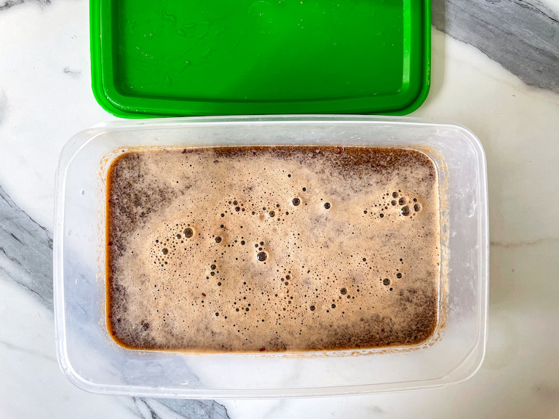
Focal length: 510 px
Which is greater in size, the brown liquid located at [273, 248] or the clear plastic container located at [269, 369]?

The clear plastic container

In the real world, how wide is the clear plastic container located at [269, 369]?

156mm

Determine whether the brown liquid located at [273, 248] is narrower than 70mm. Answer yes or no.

No

